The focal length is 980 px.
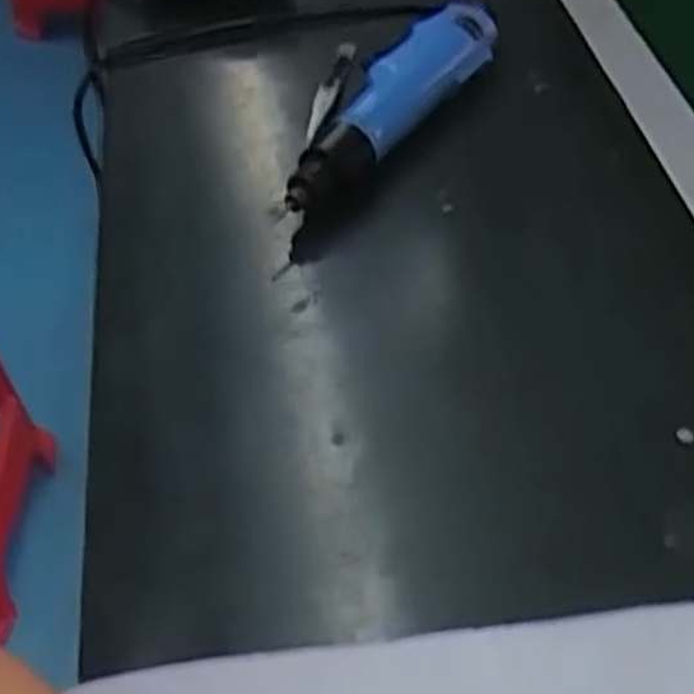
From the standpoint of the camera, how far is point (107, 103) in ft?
2.158

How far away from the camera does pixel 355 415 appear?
0.412 m

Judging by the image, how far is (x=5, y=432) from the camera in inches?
51.22

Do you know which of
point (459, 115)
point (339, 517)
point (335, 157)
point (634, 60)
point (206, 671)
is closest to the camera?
point (206, 671)

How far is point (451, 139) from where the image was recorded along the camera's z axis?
0.575m

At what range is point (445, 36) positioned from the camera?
23.04 inches

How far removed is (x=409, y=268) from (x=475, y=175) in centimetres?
7.0

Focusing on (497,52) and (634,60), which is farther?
(634,60)

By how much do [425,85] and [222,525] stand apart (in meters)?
0.313

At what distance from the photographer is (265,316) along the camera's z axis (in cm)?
47.1

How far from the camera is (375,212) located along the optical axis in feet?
1.774

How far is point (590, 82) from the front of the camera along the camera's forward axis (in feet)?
2.012

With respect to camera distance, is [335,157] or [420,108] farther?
[420,108]

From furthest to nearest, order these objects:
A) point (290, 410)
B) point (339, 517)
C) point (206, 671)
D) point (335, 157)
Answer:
point (335, 157), point (290, 410), point (339, 517), point (206, 671)

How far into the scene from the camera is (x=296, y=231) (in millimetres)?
515

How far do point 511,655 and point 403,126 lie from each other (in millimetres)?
341

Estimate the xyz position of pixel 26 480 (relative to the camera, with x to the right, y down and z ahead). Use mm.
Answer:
(-437, 184, 1353)

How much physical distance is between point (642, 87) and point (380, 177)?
1.157 ft

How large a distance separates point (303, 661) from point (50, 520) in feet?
3.691

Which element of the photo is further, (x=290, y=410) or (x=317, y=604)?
(x=290, y=410)

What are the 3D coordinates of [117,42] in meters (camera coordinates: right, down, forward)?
(-0.167, -0.222, 0.755)

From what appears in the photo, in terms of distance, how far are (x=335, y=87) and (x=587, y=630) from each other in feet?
1.269

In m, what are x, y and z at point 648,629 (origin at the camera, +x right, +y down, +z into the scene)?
(0.103, 0.097, 0.324)
